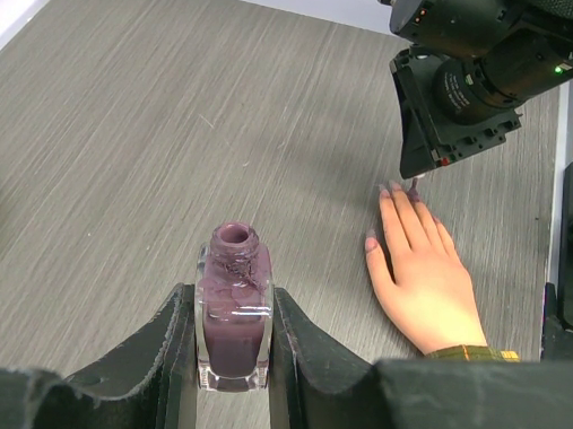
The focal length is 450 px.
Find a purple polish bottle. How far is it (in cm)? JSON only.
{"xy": [235, 290], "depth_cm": 11.1}
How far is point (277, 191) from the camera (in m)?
0.470
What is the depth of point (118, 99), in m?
0.540
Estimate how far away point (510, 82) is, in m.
0.283
